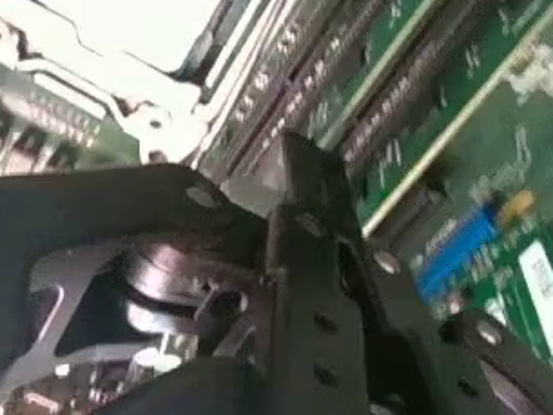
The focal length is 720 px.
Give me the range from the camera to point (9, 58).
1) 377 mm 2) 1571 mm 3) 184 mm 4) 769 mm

3

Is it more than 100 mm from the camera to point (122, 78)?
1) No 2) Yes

2

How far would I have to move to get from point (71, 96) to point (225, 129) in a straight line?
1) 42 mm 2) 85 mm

1

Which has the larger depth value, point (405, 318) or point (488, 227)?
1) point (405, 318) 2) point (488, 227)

2

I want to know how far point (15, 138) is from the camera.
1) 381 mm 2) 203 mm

2

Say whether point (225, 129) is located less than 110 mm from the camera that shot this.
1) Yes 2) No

2

